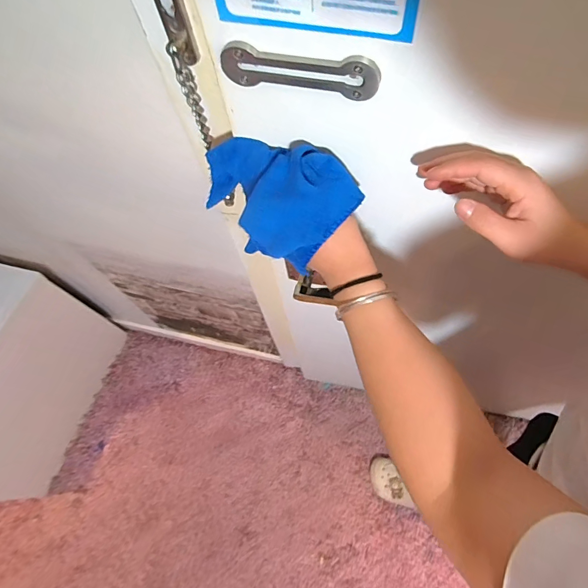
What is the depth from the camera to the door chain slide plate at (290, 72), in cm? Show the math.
Edges: (219, 60), (380, 81)
True size across the line of sight ≈ 12.9 cm
Size in pixels = √((380 − 219)² + (81 − 60)²) = 162 px
Focal length ≈ 380 px
Distance from the camera = focal length × true size / size in pixels = 380 × 12.9 / 162 = 30.3 cm
